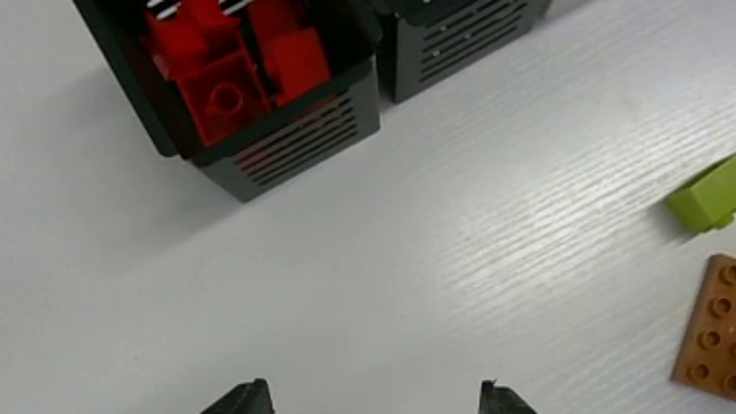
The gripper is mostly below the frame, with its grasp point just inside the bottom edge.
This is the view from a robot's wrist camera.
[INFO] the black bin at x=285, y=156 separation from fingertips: 19 centimetres
